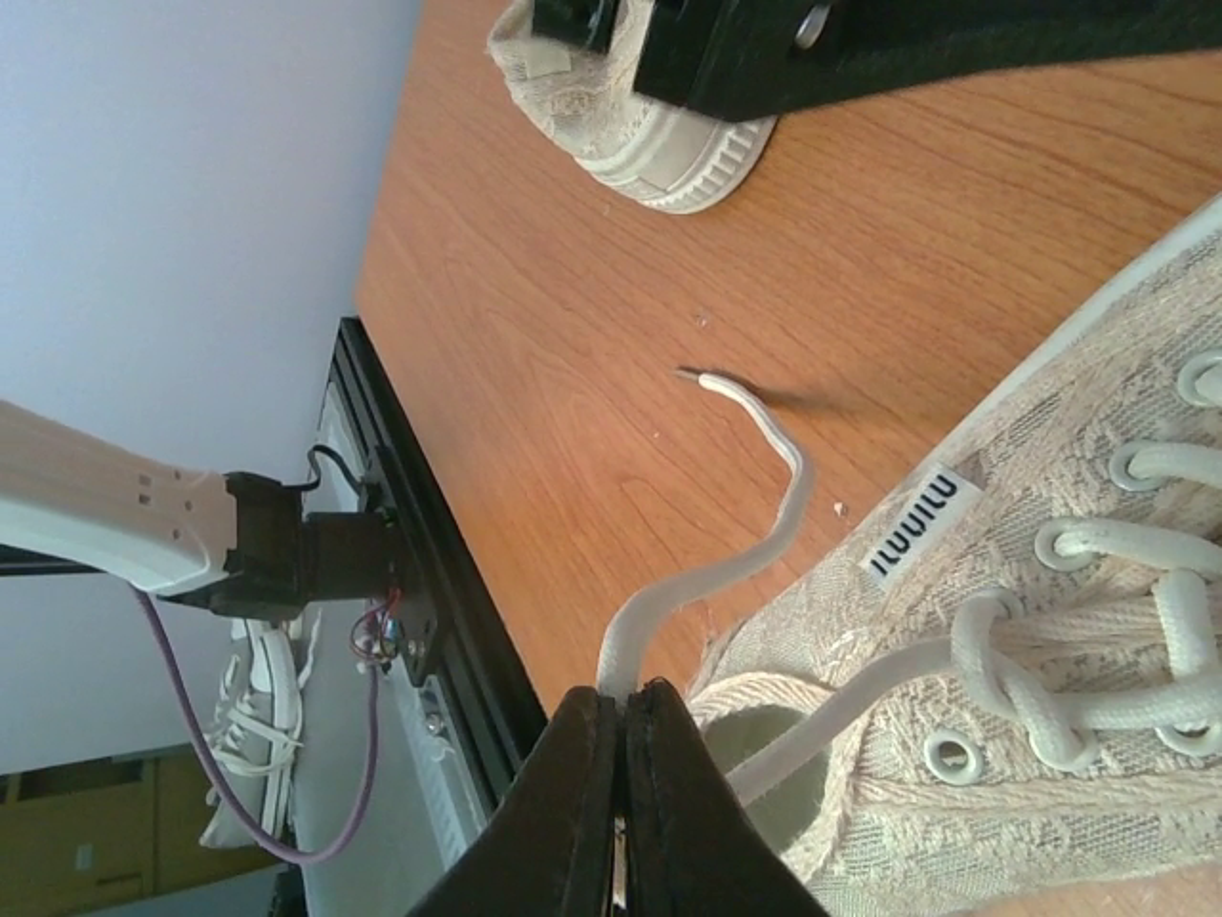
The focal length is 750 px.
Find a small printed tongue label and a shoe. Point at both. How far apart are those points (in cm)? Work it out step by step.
Small printed tongue label: at (948, 495), depth ≈ 13.3 cm
Shoe: at (676, 161), depth ≈ 25.0 cm
Difference in the image plane ≈ 11.3 cm
Depth difference = 25.0 - 13.3 = 11.7 cm
Total distance = √(difference in the image plane² + depth difference²) = √(11.3² + 11.7²) = 16.3 cm
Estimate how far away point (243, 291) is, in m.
0.692
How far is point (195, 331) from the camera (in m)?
0.695
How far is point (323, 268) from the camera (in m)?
0.712
